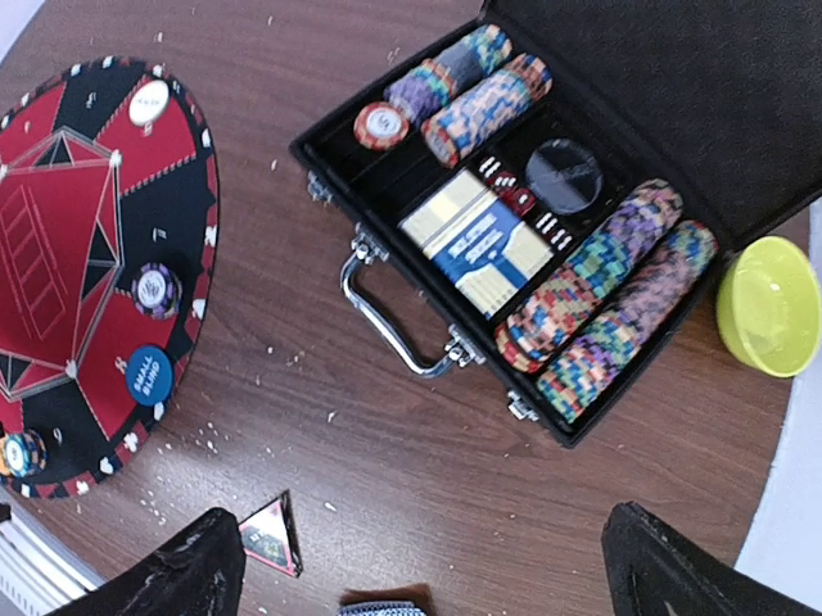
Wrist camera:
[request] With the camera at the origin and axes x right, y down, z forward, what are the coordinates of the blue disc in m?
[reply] (-0.214, 0.055, 0.302)
